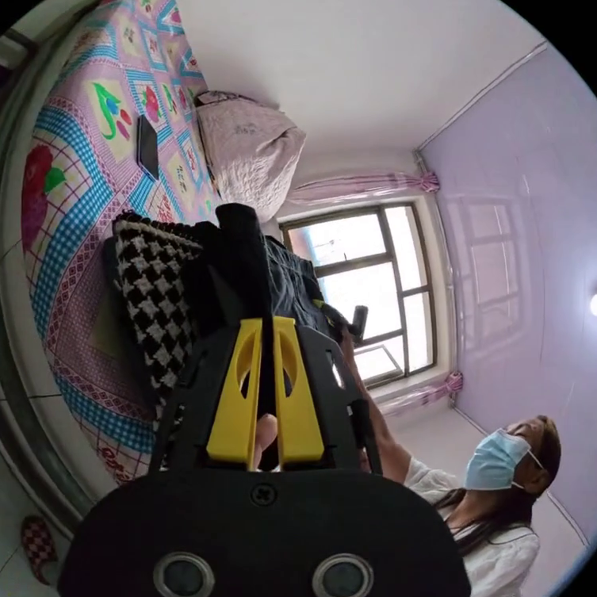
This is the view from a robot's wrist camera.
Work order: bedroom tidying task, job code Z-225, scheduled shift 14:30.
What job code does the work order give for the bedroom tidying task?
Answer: The job code is Z-225.
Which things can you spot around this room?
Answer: I can see a bed with a patterned cover, a pillow, a phone, some dark clothing, a window with curtains, a slipper and a person.
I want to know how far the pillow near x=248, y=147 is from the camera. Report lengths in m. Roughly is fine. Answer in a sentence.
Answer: I'd estimate 1.2 m.
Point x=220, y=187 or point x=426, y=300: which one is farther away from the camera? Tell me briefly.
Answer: Looks like point x=426, y=300.
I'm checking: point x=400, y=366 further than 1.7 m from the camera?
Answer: Yes.
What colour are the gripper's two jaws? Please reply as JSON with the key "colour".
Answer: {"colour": "yellow"}
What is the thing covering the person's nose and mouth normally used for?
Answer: It is normally used to cover the nose and mouth to help limit the spread of germs and dust.
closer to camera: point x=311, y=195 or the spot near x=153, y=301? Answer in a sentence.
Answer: The spot near x=153, y=301 sits closer.
